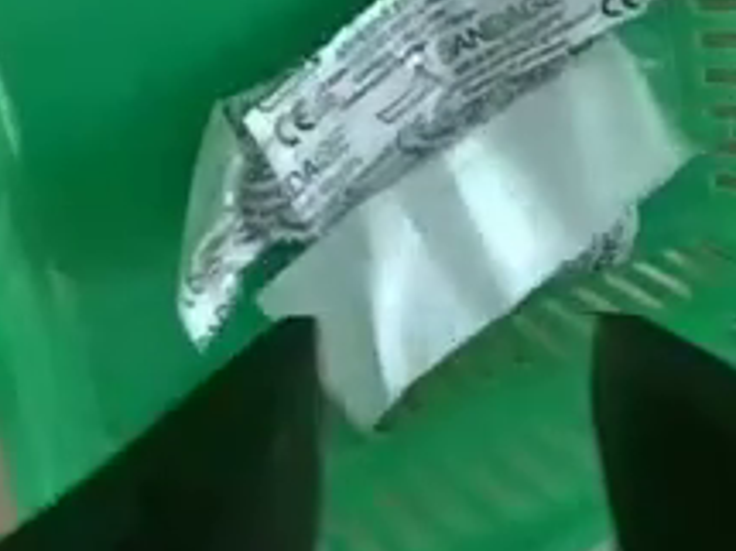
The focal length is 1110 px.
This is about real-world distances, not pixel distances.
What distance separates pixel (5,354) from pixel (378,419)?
Roughly 79 millimetres in a straight line.
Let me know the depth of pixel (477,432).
Estimated at 175 millimetres.
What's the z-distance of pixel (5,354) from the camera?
That's 113 millimetres.
